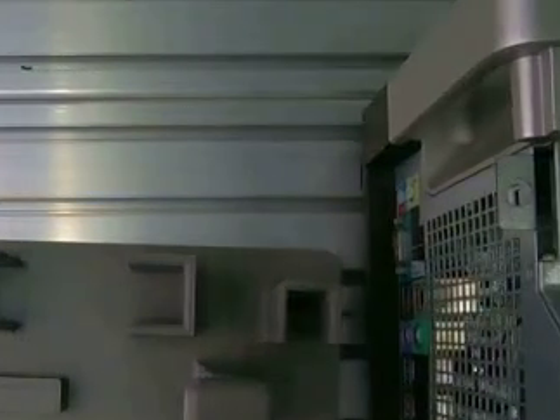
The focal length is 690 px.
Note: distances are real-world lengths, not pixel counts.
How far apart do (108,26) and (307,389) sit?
8.81 inches

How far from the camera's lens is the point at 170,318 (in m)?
0.351

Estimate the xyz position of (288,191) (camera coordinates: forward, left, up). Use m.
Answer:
(0.378, -0.004, 0.009)

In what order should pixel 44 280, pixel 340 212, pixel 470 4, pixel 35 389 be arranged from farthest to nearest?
pixel 340 212 → pixel 44 280 → pixel 35 389 → pixel 470 4

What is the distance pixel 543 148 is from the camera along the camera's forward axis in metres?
0.235

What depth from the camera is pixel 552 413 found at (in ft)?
0.701

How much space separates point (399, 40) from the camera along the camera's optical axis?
0.400 meters

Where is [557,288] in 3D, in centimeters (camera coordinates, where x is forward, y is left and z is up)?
(22.6, -8.6, -2.5)

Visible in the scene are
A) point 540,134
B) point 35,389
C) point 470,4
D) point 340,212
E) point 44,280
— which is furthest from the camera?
point 340,212

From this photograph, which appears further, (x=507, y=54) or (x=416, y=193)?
(x=416, y=193)

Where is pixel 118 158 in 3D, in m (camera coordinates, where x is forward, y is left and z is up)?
(0.368, 0.087, 0.028)

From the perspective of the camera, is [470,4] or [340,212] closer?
[470,4]

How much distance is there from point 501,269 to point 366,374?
0.137 m

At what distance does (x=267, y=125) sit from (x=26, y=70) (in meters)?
0.135

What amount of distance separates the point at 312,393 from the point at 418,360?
0.196ft

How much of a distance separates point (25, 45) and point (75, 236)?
0.359 feet

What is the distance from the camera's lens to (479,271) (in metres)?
0.269

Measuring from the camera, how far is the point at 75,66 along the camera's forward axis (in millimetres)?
373

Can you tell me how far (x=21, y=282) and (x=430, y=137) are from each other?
0.213m

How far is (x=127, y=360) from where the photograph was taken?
1.129 feet

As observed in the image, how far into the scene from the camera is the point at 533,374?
0.227m

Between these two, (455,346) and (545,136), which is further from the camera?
(455,346)

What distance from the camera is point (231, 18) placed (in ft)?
1.278
